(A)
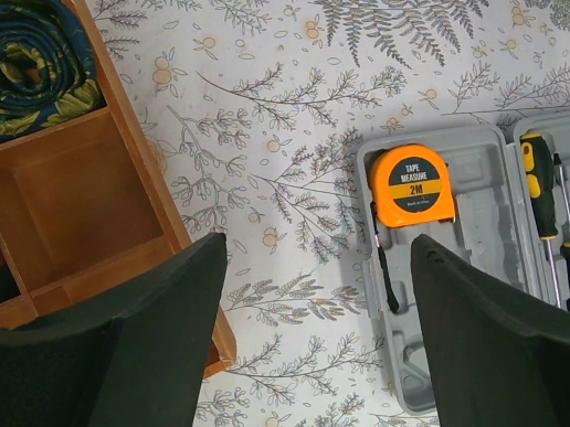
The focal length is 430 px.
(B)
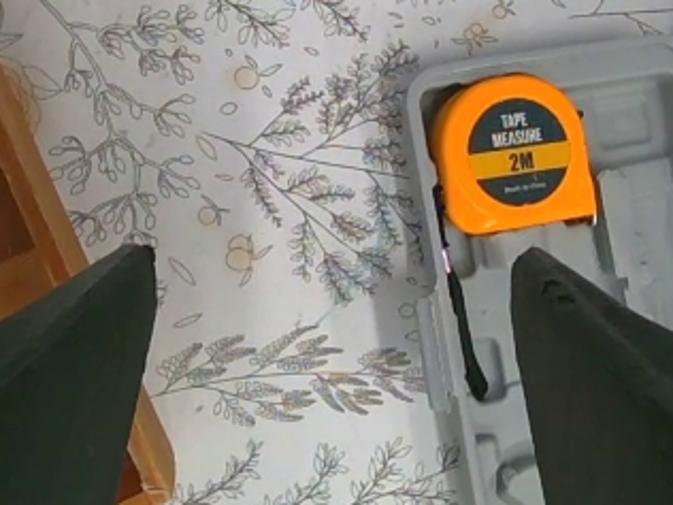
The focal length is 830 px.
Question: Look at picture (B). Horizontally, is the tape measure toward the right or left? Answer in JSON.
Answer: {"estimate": "right"}

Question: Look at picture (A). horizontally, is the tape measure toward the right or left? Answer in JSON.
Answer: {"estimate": "right"}

